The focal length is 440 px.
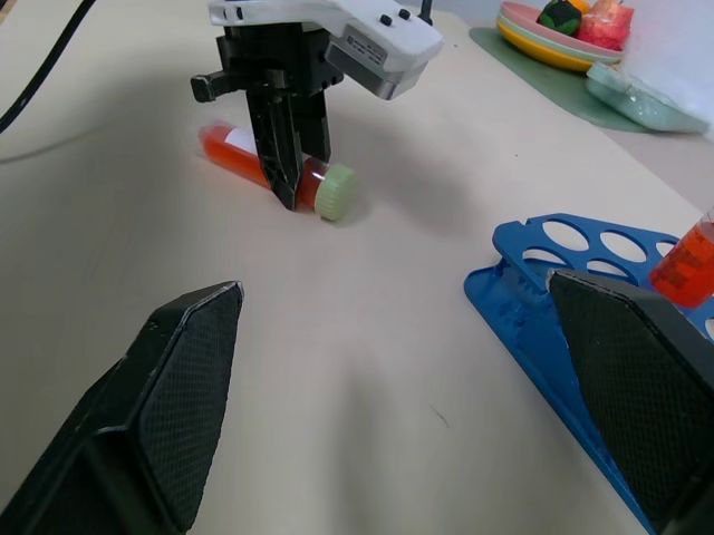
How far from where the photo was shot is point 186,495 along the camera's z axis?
68mm

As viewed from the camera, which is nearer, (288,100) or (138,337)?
(138,337)

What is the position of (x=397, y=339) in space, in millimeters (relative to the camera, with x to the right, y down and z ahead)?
(24, 37, 226)

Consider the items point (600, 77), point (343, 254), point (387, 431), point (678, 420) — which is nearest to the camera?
point (678, 420)

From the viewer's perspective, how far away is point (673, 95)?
0.571 m

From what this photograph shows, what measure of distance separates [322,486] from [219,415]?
101mm

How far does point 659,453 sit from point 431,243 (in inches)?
8.81

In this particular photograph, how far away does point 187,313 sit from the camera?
0.073m

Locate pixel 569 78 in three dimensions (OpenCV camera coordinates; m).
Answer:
(0.306, -0.264, 0.610)

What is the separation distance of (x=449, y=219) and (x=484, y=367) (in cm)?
11.7

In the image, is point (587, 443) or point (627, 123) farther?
point (627, 123)

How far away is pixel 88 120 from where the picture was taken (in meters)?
0.302

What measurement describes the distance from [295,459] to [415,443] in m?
0.052

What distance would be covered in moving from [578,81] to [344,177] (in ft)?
1.666

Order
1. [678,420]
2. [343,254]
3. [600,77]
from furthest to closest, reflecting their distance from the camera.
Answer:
[600,77] → [343,254] → [678,420]

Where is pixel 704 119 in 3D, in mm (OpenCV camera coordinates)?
(440, -183, 540)

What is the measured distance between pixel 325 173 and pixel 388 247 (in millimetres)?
60

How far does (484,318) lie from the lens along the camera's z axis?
24.5cm

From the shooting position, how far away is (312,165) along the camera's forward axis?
0.887ft

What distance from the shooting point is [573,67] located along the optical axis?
61.1 cm

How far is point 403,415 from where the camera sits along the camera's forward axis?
0.641ft

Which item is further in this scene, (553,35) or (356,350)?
(553,35)

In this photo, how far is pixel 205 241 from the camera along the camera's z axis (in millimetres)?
246
